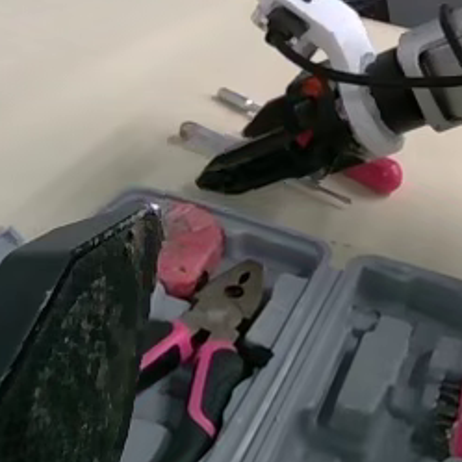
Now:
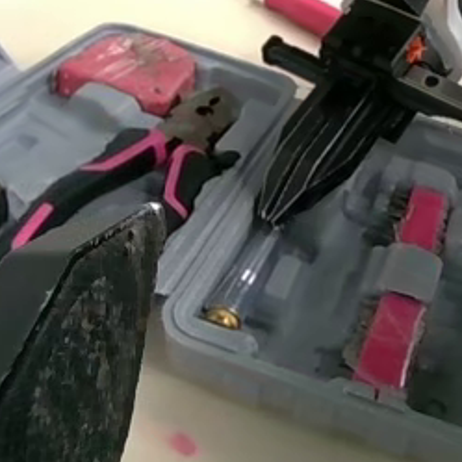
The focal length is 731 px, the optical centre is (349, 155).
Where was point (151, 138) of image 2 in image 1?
[175, 334]
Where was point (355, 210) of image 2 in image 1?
[401, 406]
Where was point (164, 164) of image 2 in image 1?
[189, 362]
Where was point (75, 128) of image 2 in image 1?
hidden
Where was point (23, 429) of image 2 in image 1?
on the gripper
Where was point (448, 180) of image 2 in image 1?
out of view
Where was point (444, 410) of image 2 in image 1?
out of view
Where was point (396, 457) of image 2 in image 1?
out of view
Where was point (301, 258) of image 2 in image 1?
out of view
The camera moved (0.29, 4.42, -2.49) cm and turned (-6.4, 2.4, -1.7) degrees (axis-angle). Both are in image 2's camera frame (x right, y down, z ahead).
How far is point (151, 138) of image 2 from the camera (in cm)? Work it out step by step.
Same point in image 1: (175, 334)
Lens distortion: small
Corrected for the turn = (175, 334) rotated by (6.4, -2.4, 1.7) degrees = (142, 245)
Disparity in y = 245 - 138 = 107 px
Pixels from centre = 245 - 155 = 90 px
Depth = (focal length * move down - pixels from centre * move ahead) / disparity = (731 * 4.42 - 90 * (-2.49)) / 107 = (3231.02 - (-224.1)) / 107 = 3455.12 / 107 = 32.3 cm
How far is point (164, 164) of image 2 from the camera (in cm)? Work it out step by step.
Same point in image 1: (189, 362)
Lens distortion: small
Corrected for the turn = (189, 362) rotated by (6.4, -2.4, 1.7) degrees = (156, 273)
Disparity in y = 273 - 164 = 109 px
Pixels from centre = 273 - 155 = 118 px
Depth = (focal length * move down - pixels from centre * move ahead) / disparity = (731 * 4.42 - 118 * (-2.49)) / 109 = (3231.02 - (-293.82)) / 109 = 3524.84 / 109 = 32.3 cm
